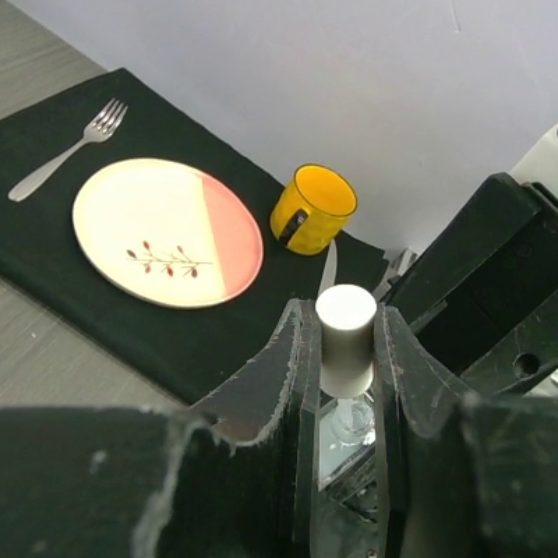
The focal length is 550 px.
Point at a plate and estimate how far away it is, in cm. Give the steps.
Location: (161, 228)
Opposite edges: (81, 190), (256, 277)
Size in pixels = sqrt((256 - 81)^2 + (277 - 190)^2) = 195 px
Actual size ≈ 20.8 cm
Distance from the camera = focal length * actual size / size in pixels = 550 * 20.8 / 195 = 58.7 cm
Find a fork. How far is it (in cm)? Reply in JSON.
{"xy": [105, 123], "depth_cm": 66.5}
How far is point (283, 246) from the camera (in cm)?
68.9
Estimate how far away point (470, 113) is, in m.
0.686
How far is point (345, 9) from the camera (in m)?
0.660
